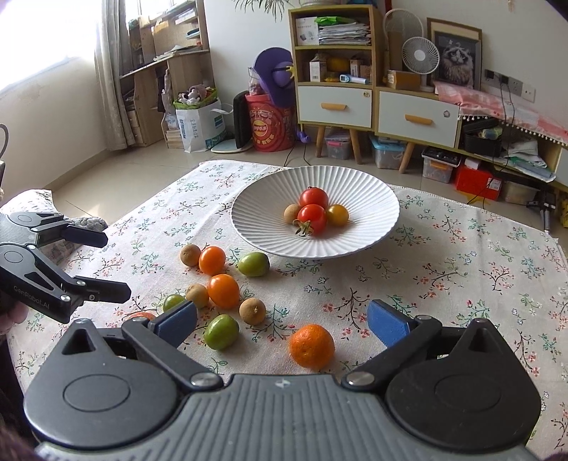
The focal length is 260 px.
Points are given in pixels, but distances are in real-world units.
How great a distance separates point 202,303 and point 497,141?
1.192m

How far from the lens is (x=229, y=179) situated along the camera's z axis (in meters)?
0.482

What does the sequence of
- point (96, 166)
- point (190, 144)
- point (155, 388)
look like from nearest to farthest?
point (155, 388) → point (190, 144) → point (96, 166)

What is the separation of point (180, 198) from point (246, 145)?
3.757 feet

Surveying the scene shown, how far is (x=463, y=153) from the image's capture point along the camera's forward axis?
88.8cm

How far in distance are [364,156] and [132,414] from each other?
4.461ft

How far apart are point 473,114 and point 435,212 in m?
0.826

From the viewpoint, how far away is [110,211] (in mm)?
1153

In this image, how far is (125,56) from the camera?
1.589 metres

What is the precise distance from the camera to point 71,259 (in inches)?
13.42

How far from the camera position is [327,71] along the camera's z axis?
1.065 m

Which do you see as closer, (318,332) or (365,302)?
(318,332)

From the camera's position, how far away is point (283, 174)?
392mm

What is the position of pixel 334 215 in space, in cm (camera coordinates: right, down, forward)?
(6.4, -3.1, 31.7)

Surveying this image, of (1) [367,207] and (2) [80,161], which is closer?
(1) [367,207]

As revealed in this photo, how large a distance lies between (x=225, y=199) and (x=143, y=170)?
1423mm

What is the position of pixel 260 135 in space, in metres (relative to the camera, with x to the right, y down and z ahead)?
(-0.122, -0.591, 1.395)

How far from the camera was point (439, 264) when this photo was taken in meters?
0.275

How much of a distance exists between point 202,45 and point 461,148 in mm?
1705

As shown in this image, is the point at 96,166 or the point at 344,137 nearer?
the point at 344,137

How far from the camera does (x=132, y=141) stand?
1901 mm

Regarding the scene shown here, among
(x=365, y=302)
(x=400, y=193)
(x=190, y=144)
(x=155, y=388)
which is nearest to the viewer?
(x=155, y=388)

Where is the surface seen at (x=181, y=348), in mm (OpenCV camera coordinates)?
(-95, 101, 222)
